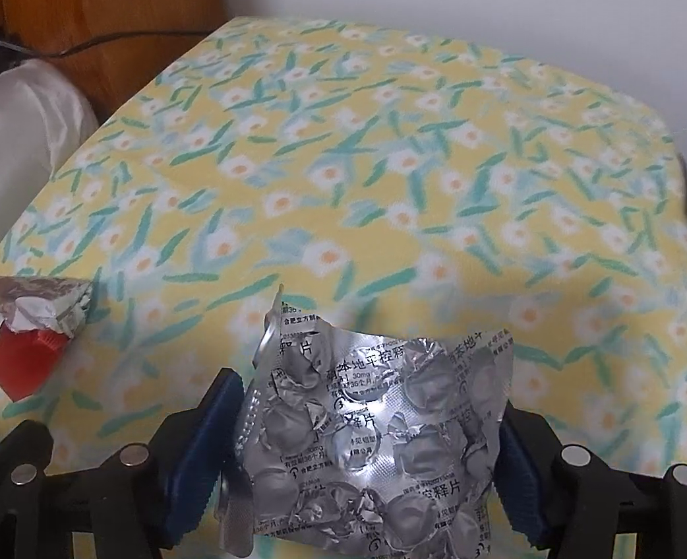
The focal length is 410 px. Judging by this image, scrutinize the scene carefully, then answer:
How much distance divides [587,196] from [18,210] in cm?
35.9

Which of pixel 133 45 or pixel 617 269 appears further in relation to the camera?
pixel 133 45

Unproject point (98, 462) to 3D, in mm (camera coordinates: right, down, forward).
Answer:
(-97, 72, 128)

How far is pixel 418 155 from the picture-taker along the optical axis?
20.5 centimetres

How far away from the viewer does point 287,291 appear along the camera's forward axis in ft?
0.545

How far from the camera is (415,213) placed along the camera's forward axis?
0.609 ft

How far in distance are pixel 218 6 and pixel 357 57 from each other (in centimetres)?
19.0

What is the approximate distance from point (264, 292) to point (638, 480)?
0.481 feet

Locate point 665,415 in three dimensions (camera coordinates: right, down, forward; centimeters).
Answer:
(13.7, 5.9, 12.6)

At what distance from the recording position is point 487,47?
11.49 inches

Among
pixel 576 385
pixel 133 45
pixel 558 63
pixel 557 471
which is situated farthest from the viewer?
pixel 558 63

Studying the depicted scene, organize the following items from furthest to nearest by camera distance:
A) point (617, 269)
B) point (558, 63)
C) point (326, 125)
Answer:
point (558, 63)
point (326, 125)
point (617, 269)

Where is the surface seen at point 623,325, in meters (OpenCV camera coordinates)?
(0.125, 0.021, 0.150)

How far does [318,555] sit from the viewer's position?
11.3 cm

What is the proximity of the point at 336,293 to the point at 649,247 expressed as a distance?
16.6 centimetres

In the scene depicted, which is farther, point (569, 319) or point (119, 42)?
point (119, 42)

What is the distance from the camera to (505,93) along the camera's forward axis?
0.775 feet

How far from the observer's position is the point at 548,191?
0.627 feet

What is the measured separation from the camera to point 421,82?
241 mm

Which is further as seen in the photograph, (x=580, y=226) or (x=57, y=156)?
(x=57, y=156)

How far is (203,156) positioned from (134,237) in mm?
60

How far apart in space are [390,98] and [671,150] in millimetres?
212

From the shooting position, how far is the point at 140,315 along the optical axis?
0.161 metres
